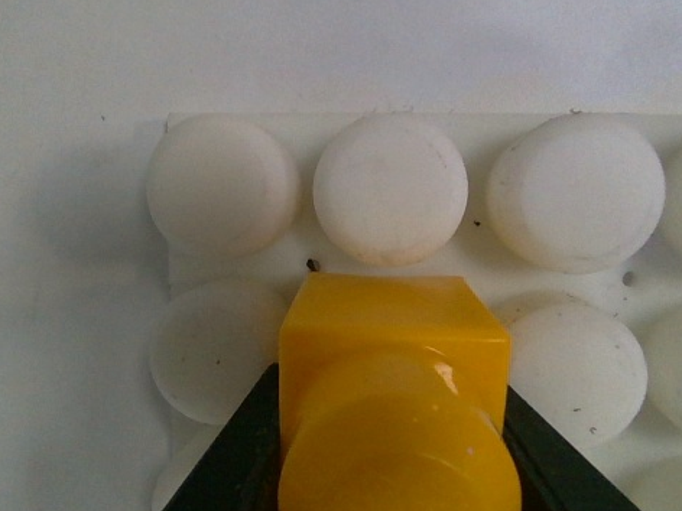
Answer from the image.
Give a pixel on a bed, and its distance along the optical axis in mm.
The camera can't see the bed from here.
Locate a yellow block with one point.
x=395, y=432
